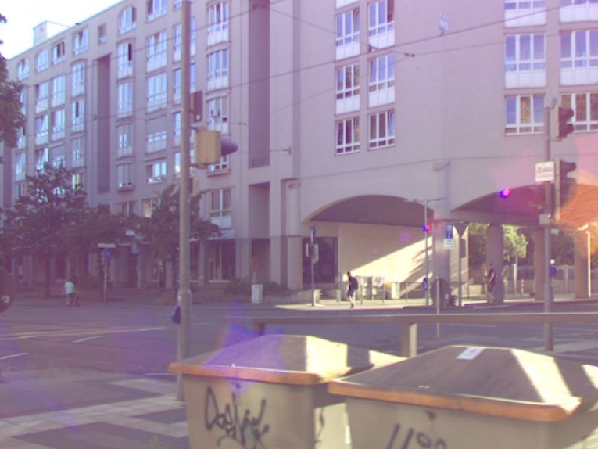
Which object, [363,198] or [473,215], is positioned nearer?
[473,215]

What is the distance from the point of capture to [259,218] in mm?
45540

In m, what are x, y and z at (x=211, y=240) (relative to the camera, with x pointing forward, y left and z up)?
(42.18, 4.70, -0.84)

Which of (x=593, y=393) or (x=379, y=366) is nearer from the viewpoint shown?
(x=593, y=393)

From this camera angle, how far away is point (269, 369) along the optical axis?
1211 cm

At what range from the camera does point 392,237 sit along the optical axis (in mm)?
46909

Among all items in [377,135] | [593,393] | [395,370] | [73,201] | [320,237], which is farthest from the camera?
[73,201]

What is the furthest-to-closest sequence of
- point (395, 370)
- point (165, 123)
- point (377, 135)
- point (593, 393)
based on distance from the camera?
point (165, 123) → point (377, 135) → point (395, 370) → point (593, 393)

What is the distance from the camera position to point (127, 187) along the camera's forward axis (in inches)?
2151

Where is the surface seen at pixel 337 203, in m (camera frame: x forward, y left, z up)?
(39.94, -2.00, 1.03)

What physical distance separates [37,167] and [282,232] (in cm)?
3318

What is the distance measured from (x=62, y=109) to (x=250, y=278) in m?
27.1

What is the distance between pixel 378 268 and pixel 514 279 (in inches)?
571

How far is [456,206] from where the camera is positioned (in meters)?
34.7

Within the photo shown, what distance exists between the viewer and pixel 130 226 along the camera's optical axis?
46570 mm

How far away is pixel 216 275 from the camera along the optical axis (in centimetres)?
5306

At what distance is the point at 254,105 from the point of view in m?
45.8

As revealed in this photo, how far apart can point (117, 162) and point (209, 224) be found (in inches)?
464

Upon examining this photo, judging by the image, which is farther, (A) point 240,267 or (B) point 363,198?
(A) point 240,267

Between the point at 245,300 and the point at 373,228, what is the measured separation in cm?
880

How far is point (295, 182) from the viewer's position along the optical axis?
4214cm

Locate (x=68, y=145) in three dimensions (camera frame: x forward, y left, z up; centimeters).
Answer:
(6248, 1809, 596)

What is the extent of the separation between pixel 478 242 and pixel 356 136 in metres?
15.6
